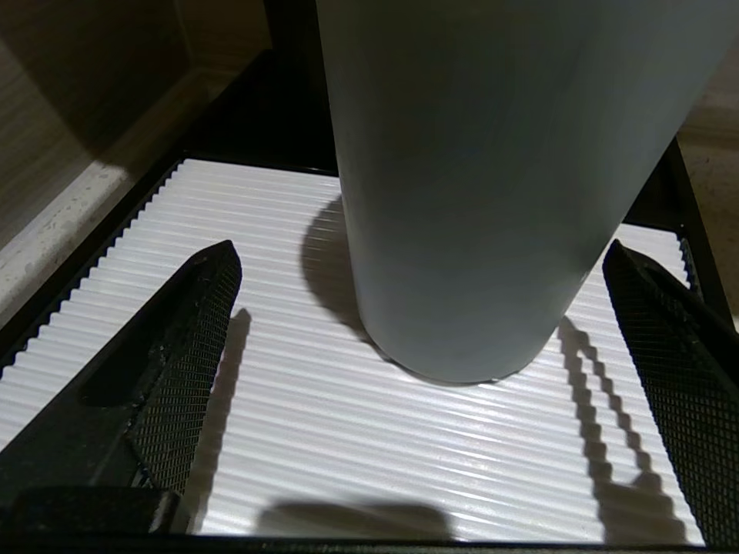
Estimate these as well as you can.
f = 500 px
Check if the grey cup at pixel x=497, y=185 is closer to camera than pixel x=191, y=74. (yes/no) yes
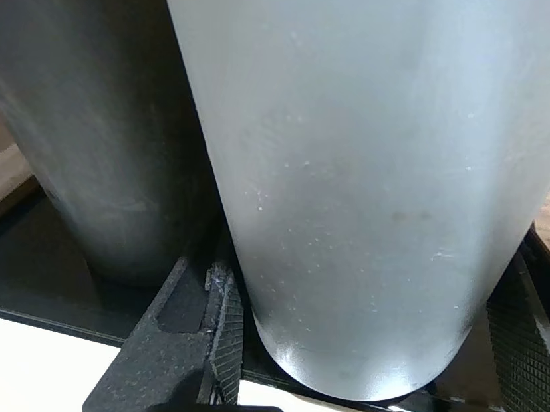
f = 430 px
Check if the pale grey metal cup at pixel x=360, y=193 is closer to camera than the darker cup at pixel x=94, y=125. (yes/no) yes
